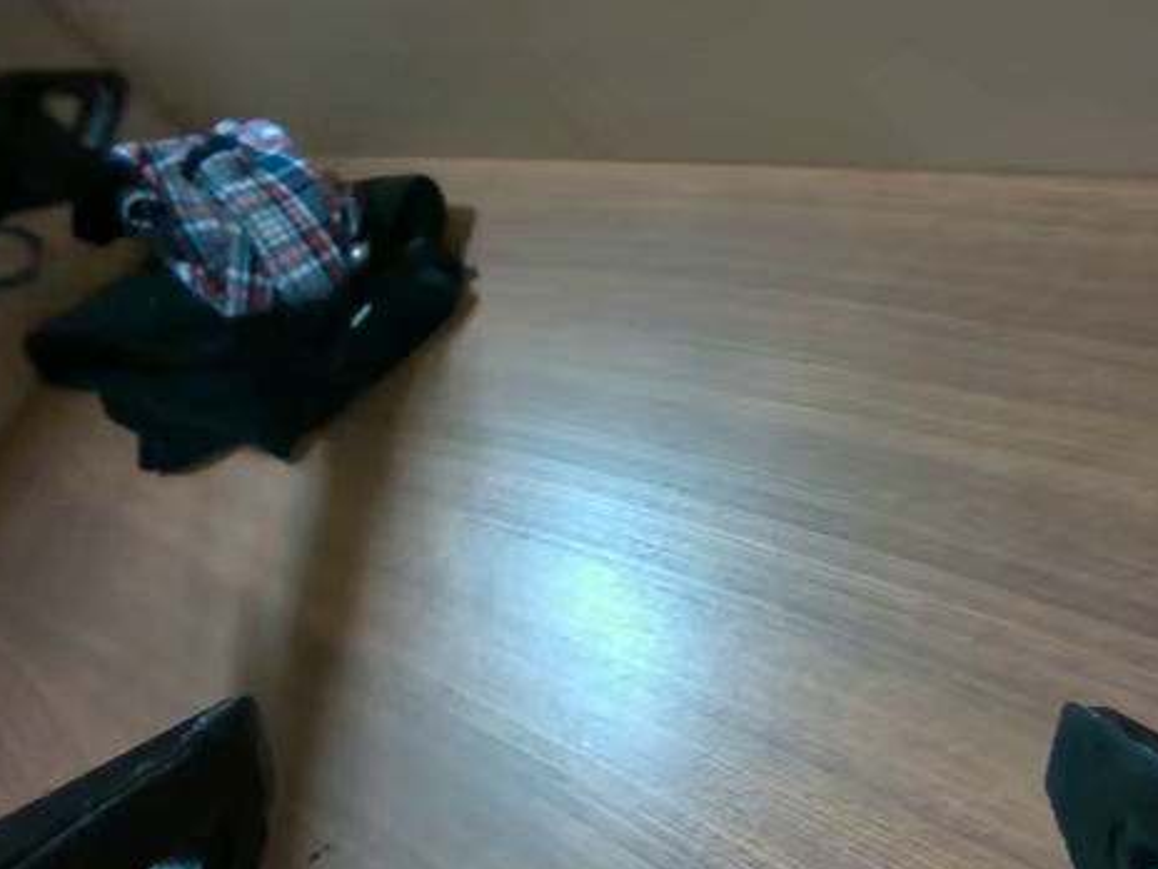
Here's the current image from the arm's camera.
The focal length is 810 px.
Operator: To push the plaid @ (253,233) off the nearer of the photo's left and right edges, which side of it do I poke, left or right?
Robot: right
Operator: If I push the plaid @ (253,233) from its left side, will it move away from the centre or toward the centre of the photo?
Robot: toward the centre
